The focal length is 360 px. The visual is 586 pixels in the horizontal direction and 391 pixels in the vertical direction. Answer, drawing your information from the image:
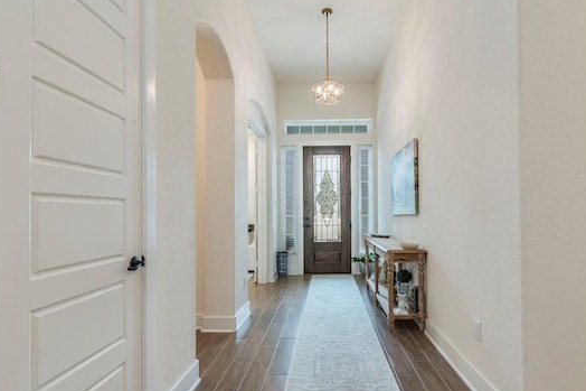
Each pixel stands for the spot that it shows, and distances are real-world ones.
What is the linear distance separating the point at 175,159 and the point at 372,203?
15.9ft

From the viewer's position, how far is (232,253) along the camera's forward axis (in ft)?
11.4

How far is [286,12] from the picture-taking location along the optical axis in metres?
4.31

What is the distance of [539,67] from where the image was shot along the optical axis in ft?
5.38

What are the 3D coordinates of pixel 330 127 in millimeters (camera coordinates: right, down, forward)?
(700, -1247, 6609)

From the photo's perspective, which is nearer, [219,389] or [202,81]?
[219,389]

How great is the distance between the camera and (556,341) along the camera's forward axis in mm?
1580

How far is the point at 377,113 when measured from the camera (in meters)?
6.28

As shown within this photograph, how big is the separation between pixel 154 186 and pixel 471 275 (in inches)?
77.5

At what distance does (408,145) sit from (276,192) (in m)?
3.06

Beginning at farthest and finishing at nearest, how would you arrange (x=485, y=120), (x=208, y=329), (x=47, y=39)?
(x=208, y=329), (x=485, y=120), (x=47, y=39)

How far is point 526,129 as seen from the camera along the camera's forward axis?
1.64 metres

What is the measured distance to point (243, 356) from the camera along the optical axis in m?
2.78

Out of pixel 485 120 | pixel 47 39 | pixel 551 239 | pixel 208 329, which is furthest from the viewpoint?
pixel 208 329

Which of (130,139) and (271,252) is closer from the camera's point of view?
(130,139)

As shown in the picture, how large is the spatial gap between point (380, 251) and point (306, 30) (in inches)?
117

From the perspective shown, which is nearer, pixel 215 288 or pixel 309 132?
pixel 215 288

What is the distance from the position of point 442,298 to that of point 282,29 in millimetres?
3752

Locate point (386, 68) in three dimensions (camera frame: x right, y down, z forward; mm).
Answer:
(1415, -1898, 5394)

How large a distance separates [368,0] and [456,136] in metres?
2.34

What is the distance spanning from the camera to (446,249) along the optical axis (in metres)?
2.76

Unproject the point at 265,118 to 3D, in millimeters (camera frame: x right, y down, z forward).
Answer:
(-393, -1137, 5395)

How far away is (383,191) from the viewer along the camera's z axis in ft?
18.9
